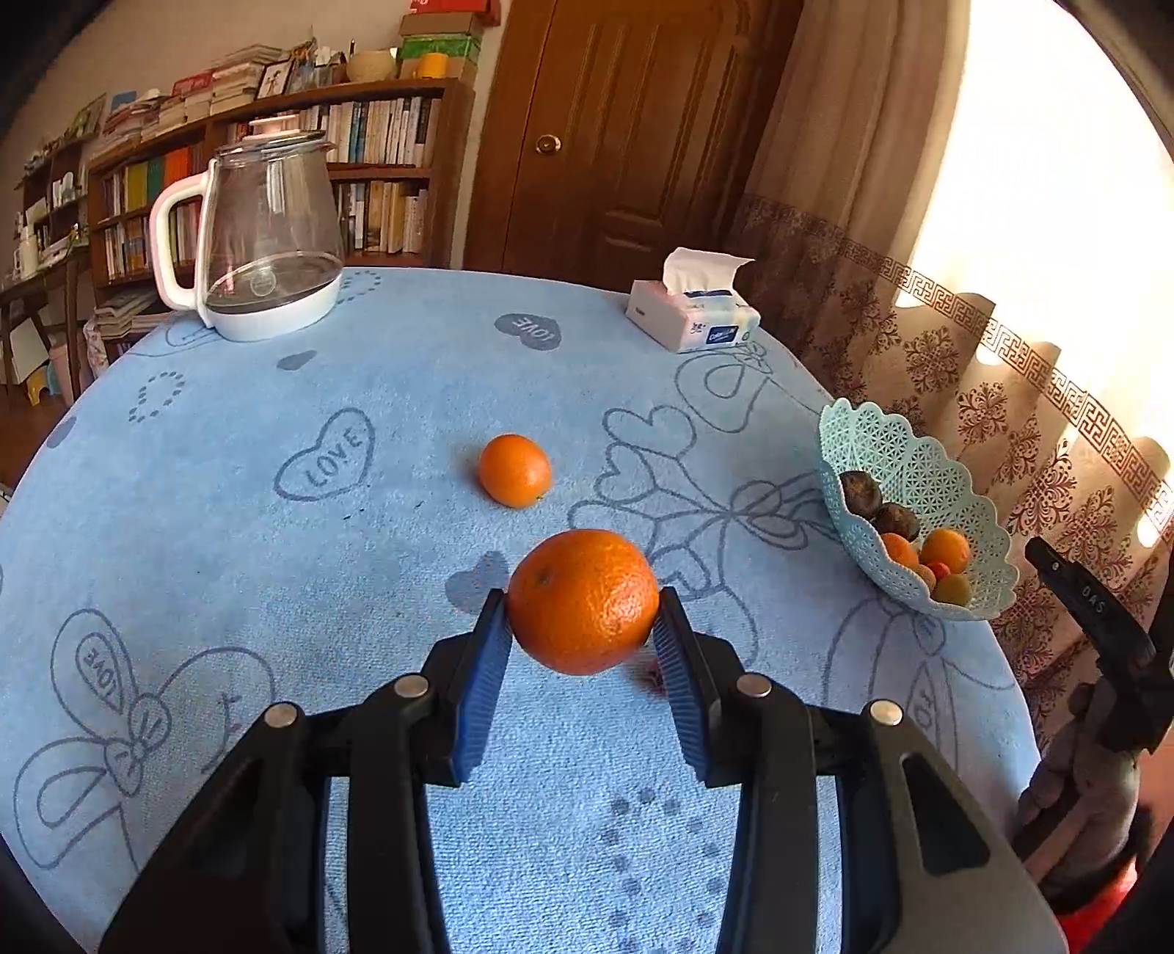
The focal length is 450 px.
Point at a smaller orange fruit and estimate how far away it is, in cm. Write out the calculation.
Location: (516, 470)
Edges: (488, 442), (538, 500)
Size in pixels = √((538 - 488)² + (500 - 442)²) = 77 px
Physical size ≈ 4.0 cm
Depth = focal length · physical size / size in pixels = 450 · 4.0 / 77 = 23.4 cm
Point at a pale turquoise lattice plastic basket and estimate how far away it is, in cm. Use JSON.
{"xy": [916, 470], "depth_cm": 33.1}
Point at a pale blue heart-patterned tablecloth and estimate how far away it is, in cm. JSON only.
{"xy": [293, 588], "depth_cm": 17.7}
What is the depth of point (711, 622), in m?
0.215
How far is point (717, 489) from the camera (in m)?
0.292
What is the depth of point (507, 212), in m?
1.190
